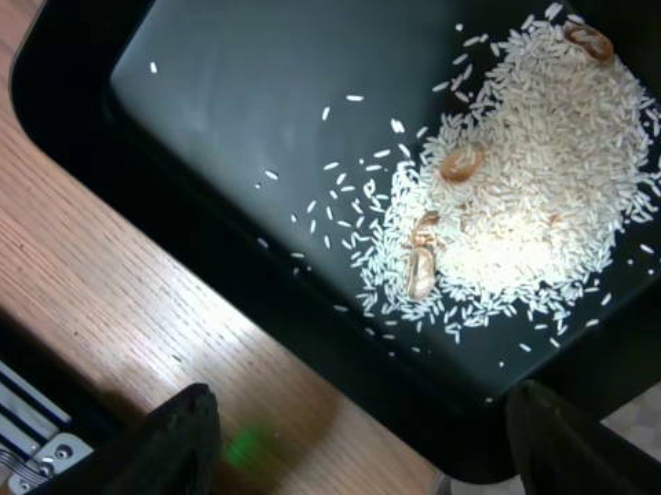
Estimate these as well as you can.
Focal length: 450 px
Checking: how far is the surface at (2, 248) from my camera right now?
9.8 inches.
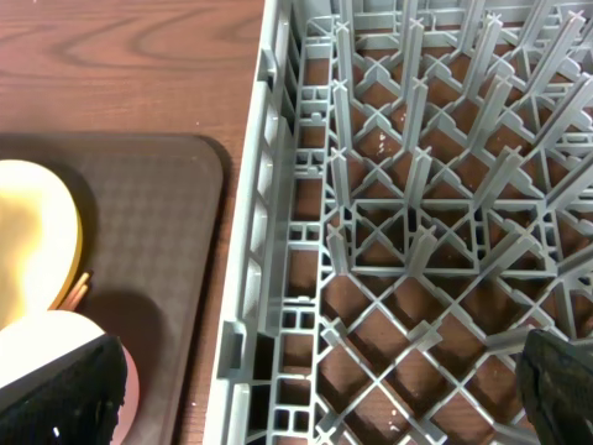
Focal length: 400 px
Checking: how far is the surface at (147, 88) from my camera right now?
16.5 inches.
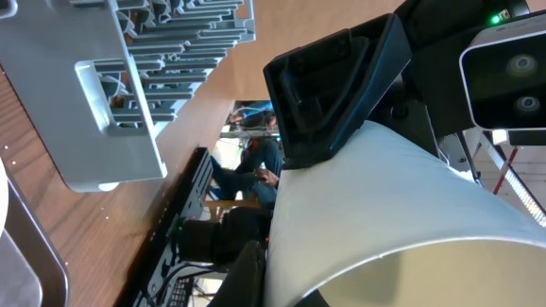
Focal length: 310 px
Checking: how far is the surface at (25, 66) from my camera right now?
8.5 inches.
